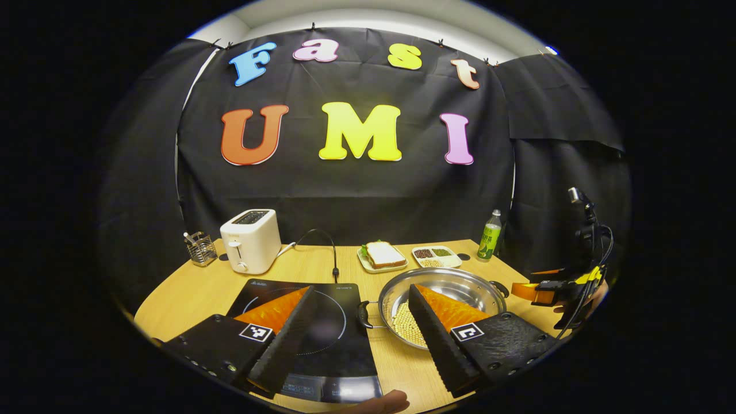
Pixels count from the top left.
Q1. Determine whether the point at (x=220, y=156) is located at a distance greater than 47 inches from the camera.
a. Yes b. No
A1. b

Q2. Between the point at (x=397, y=267) and the point at (x=321, y=225), what's the distance?
a. 8.9 inches b. 15.4 inches c. 5.2 inches
A2. b

Q3. Tell me the distance from the camera to the point at (x=397, y=267).
a. 20.4 inches b. 14.2 inches
A3. a

Q4. Ranking the point at (x=321, y=118) and the point at (x=423, y=189) by distance from the camera, which comes out farther?
a. the point at (x=423, y=189) b. the point at (x=321, y=118)
A4. a

Q5. How far does the camera sit from the point at (x=237, y=192)?
a. 12.1 inches b. 17.5 inches c. 25.2 inches
A5. c

Q6. Measure the straight-line distance from the point at (x=446, y=226) to the point at (x=237, y=192).
a. 38.1 inches b. 83.6 inches
A6. a

Q7. Give me the depth of the point at (x=446, y=226).
a. 309.3 inches b. 32.2 inches c. 68.4 inches d. 145.5 inches
A7. b

Q8. From the viewpoint of this shot, is the point at (x=321, y=225) under 10 inches away?
a. No b. Yes
A8. a

